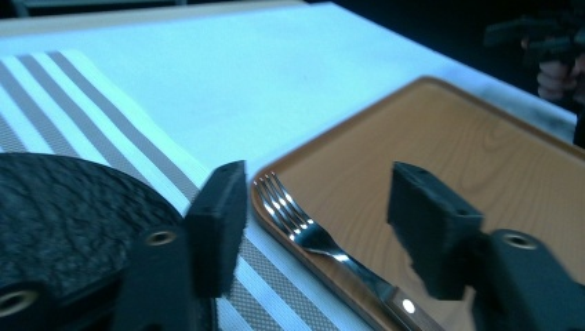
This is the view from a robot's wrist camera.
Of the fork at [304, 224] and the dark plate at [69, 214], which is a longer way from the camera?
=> The fork
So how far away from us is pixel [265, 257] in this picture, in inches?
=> Around 7.3 inches
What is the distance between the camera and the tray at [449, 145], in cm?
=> Around 32.6 centimetres
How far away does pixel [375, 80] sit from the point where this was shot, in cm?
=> Around 41.8 centimetres
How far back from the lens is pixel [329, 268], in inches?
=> Around 7.4 inches
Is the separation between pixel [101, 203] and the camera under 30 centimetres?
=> Yes
